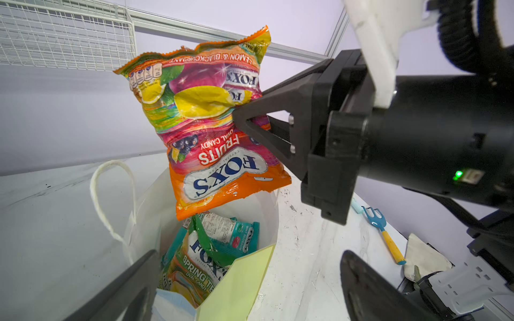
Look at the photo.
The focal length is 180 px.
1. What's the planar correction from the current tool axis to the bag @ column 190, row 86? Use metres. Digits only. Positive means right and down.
(-0.048, -0.072)
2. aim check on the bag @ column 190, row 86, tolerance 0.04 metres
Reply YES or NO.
NO
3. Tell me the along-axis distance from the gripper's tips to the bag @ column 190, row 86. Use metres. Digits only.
0.086
